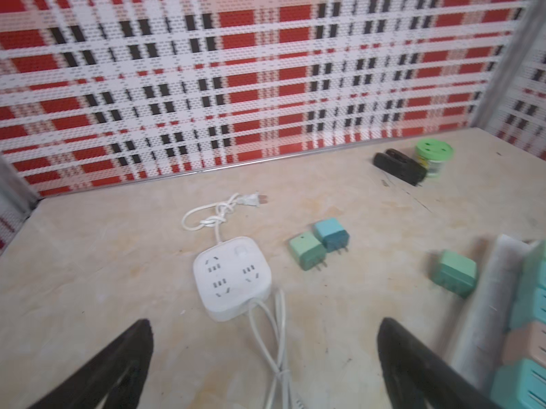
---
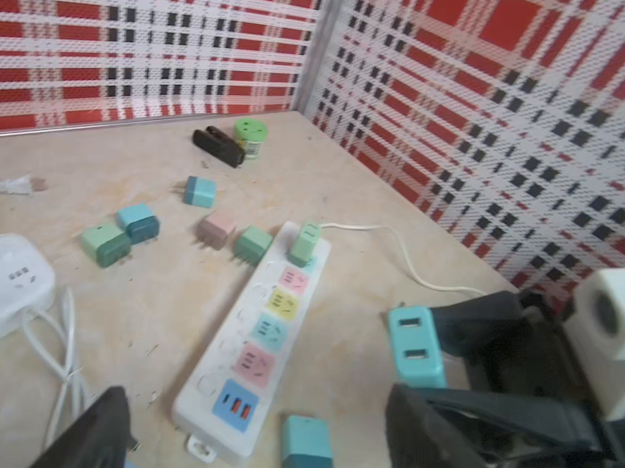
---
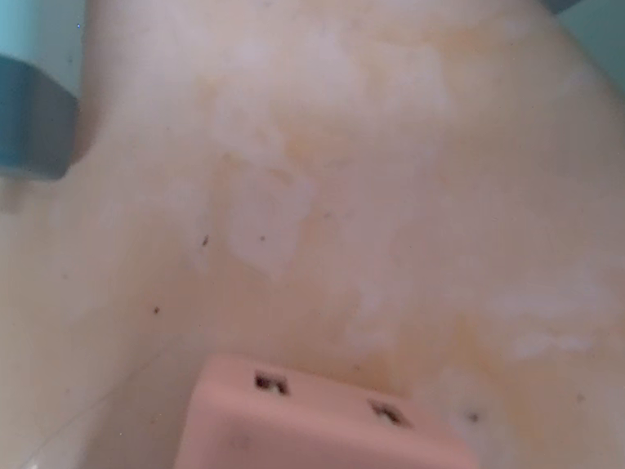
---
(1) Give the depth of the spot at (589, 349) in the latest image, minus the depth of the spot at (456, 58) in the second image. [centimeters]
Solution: -60.4 centimeters
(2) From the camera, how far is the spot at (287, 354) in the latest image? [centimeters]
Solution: 9.5 centimeters
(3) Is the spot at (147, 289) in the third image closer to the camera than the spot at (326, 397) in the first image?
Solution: yes
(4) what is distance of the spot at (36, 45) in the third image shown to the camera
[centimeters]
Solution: 6.8 centimeters
